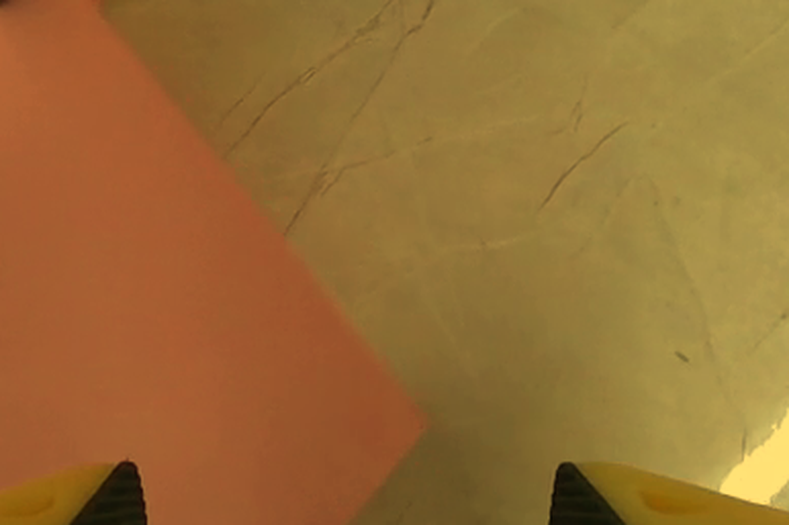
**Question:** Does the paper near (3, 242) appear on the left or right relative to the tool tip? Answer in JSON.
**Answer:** {"estimate": "left"}

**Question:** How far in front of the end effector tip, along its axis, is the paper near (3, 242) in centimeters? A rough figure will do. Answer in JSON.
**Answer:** {"estimate_cm": 5}

